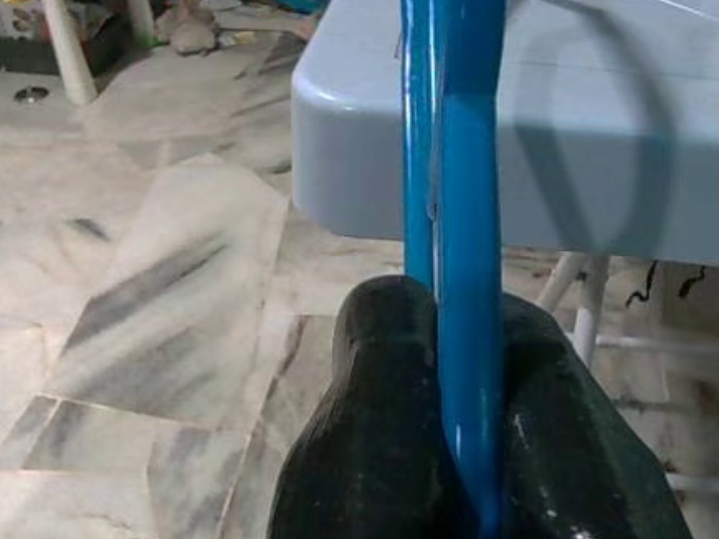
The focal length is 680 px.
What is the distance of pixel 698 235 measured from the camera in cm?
18.2

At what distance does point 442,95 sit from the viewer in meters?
0.076

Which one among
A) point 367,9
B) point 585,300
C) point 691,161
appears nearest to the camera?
point 691,161

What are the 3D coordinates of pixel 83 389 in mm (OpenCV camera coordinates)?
(-419, 183, 1051)

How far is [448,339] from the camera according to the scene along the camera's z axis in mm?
67

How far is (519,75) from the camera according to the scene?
0.198m

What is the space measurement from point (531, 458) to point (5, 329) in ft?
4.099

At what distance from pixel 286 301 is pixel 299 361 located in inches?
5.45

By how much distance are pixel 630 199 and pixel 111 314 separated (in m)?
1.108

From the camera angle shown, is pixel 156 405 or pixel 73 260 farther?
pixel 73 260

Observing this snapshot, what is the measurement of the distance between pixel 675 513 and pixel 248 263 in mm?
1212

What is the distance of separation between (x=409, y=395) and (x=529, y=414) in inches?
0.47

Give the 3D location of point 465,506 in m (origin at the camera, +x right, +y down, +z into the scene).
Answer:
(0.010, 0.022, 0.062)

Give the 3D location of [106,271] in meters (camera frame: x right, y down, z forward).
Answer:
(-0.456, 0.005, 1.252)

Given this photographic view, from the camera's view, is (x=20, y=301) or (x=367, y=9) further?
(x=20, y=301)

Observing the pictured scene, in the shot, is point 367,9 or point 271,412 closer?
point 367,9

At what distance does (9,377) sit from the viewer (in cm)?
107.6

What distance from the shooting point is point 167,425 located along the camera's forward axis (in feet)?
3.252

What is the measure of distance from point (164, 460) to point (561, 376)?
3.155 ft

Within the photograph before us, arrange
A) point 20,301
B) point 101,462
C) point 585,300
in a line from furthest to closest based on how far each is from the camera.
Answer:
1. point 20,301
2. point 101,462
3. point 585,300

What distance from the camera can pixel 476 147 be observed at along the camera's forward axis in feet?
0.239

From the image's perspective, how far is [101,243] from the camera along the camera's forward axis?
1310 mm

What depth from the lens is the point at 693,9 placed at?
24.6 centimetres
